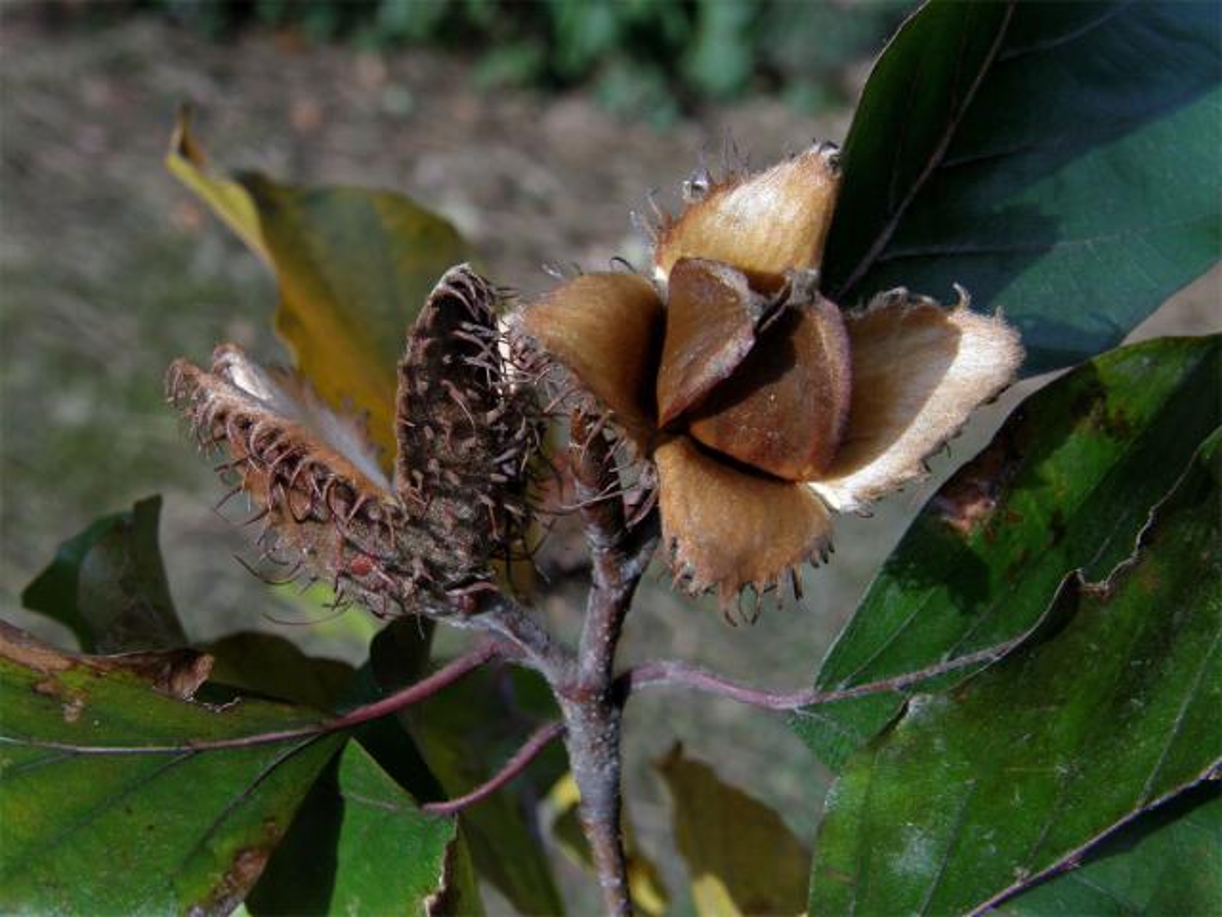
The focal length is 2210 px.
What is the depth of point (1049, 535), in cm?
16.5
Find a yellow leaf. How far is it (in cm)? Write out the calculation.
Location: (335, 276)
Opposite edges: (182, 119), (392, 455)
Size in pixels = √((392 − 182)² + (455 − 119)²) = 396 px
Real size ≈ 3.7 cm
Depth = focal length × real size ÷ size in pixels = 2210 × 3.7 ÷ 396 = 20.6 cm
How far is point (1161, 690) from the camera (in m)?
0.153
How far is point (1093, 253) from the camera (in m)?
0.171
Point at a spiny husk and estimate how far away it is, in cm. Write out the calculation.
Location: (346, 476)
Opposite edges: (197, 438), (526, 469)
Size in pixels = √((526 − 197)² + (469 − 438)²) = 330 px
Real size ≈ 2.3 cm
Depth = focal length × real size ÷ size in pixels = 2210 × 2.3 ÷ 330 = 15.4 cm
